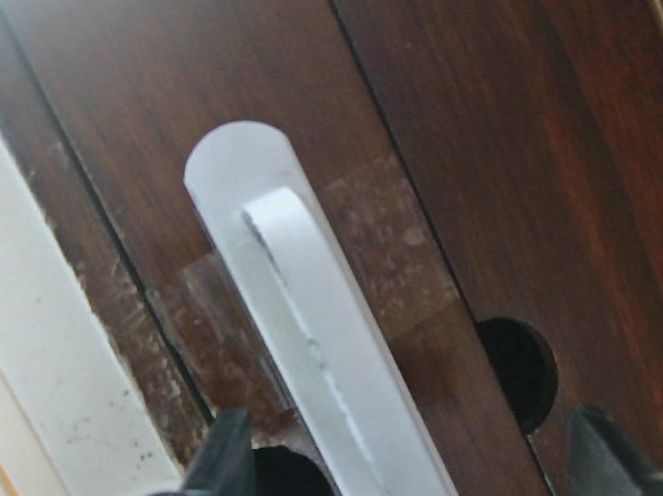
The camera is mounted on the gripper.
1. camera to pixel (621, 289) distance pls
18.8 centimetres
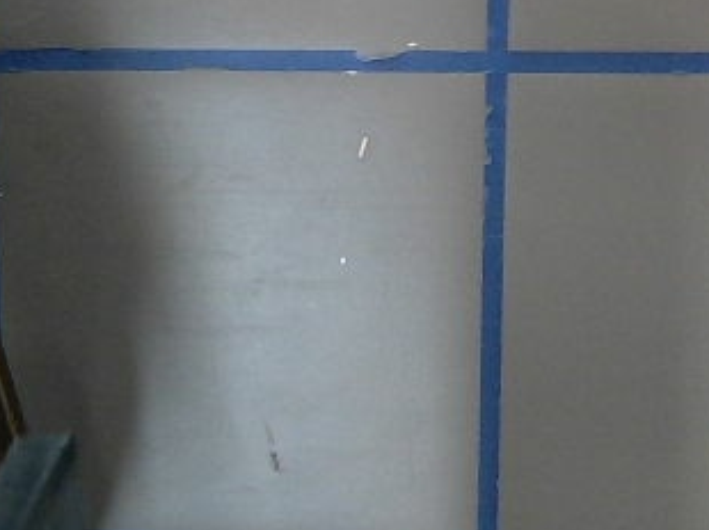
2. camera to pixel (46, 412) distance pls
51.5 centimetres
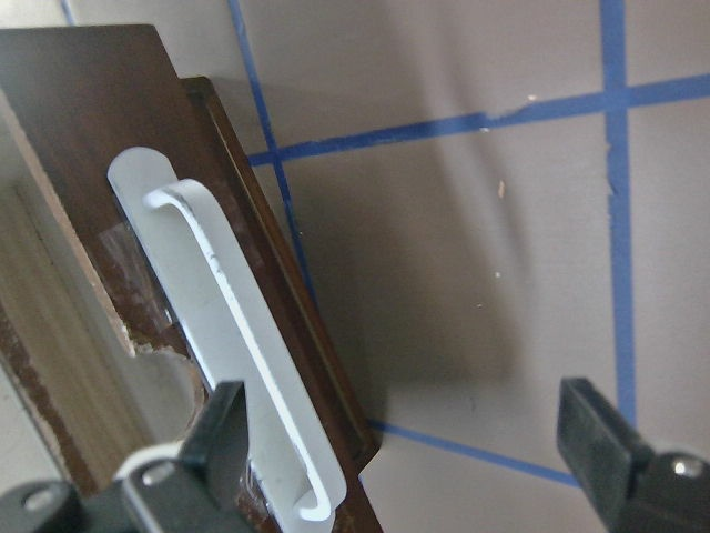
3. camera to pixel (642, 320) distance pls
26.5 centimetres
